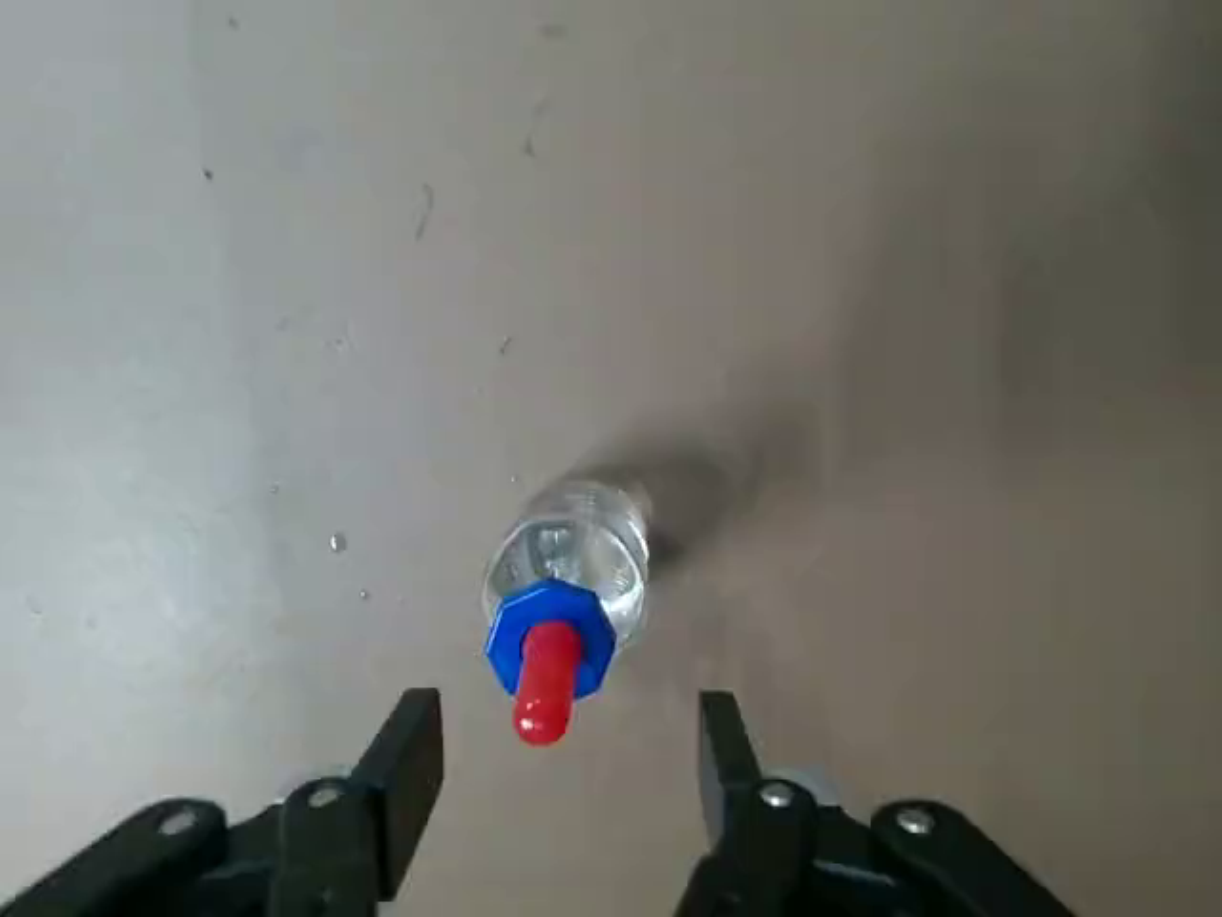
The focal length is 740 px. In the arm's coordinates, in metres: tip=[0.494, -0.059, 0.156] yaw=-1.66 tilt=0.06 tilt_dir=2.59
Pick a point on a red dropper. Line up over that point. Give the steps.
Red dropper: pixel (554, 640)
Going straight down, the gripper lands at: (588, 626)
Gap right in the image ≈ -0.008 m
Gap up in the image ≈ 0.000 m
Image right, in the arm's axes = (cos(yaw), sin(yaw)) = (cos(-1.66), sin(-1.66)) = (-0.089, -0.996)
Image up, in the arm's axes = (-sin(yaw), cos(yaw)) = (0.996, -0.089)
Move = gap right · image right + gap up · image up = -0.008 · (-0.089, -0.996) + 0.000 · (0.996, -0.089) = (0.001, 0.008) m
Target = tip + move = (0.494, -0.059) + (0.001, 0.008) = (0.495, -0.051) m
Length of the move = √(0.001² + 0.008²) = 0.008 m
Already lined up (within 0.02 m)? 0.008 < 0.02, so yes
